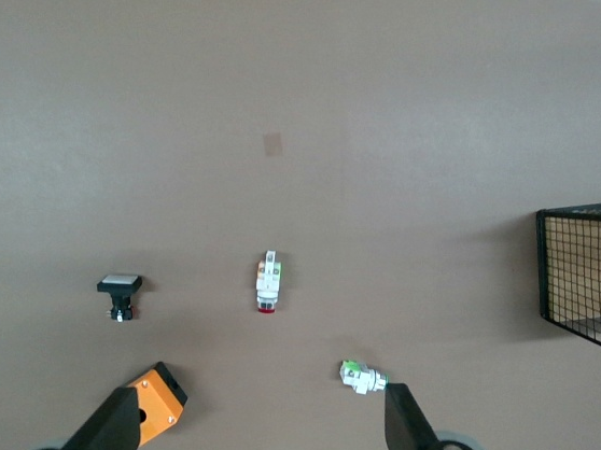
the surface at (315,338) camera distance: 0.59 meters
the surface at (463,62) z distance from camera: 0.57 meters
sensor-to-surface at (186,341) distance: 0.59 meters
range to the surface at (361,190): 0.58 meters
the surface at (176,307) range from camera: 0.58 meters
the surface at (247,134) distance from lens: 0.57 meters
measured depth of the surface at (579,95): 0.58 meters
